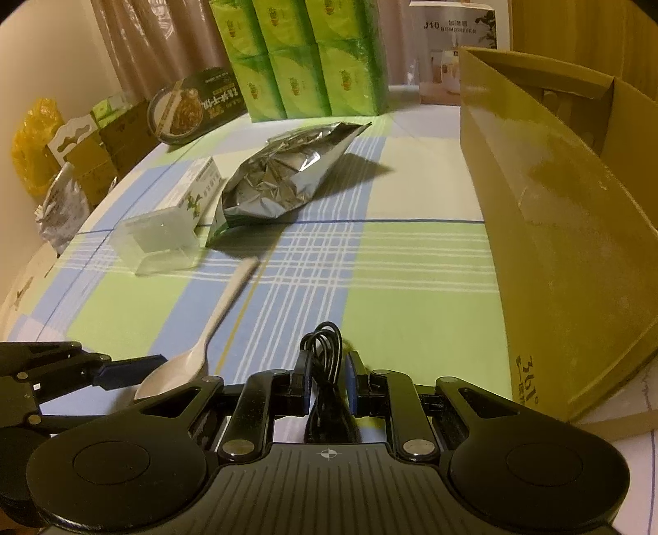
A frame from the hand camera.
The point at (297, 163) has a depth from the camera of 269 millimetres.
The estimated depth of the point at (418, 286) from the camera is 207 millimetres.
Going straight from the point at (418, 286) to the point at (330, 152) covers 151 millimetres.
